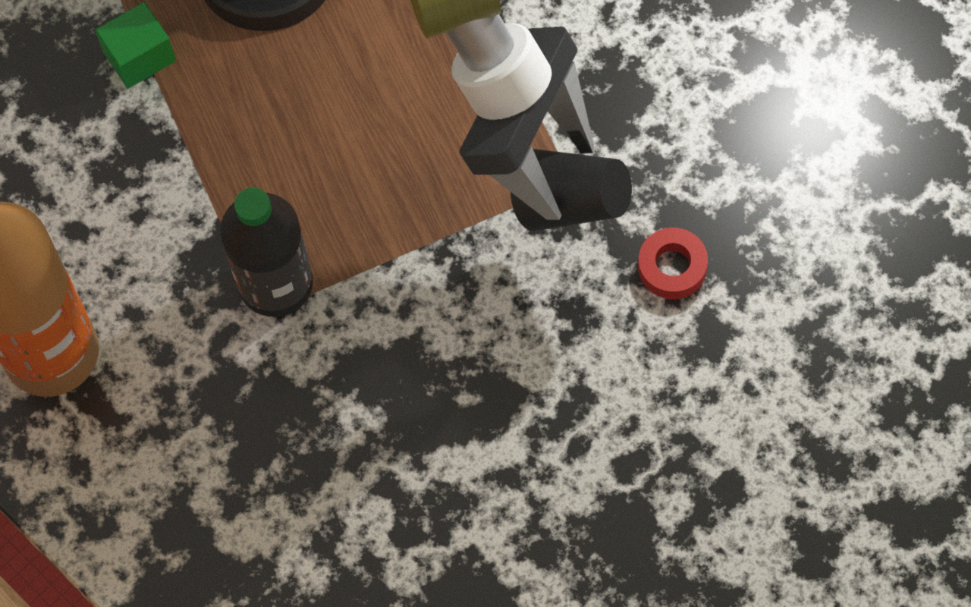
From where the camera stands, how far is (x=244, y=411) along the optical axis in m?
2.39

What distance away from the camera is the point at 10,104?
2510mm

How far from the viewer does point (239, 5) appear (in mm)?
2499

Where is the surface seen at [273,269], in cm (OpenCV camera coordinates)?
(-18.3, -2.9, 232.2)

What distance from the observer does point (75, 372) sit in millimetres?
2379

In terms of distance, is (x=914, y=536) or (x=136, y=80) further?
(x=136, y=80)

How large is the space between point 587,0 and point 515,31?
1.021ft

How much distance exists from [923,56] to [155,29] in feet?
2.33

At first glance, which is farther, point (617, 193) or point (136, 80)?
point (136, 80)

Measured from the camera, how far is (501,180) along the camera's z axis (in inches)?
89.00

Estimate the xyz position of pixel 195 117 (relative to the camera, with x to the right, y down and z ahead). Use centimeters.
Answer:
(-26.9, -17.2, 249.7)

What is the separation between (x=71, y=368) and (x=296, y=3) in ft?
1.34

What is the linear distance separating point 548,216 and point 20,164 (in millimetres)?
521

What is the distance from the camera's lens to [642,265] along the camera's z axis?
2.40 meters

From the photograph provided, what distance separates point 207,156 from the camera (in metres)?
2.48

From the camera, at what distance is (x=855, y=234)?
242.9 cm
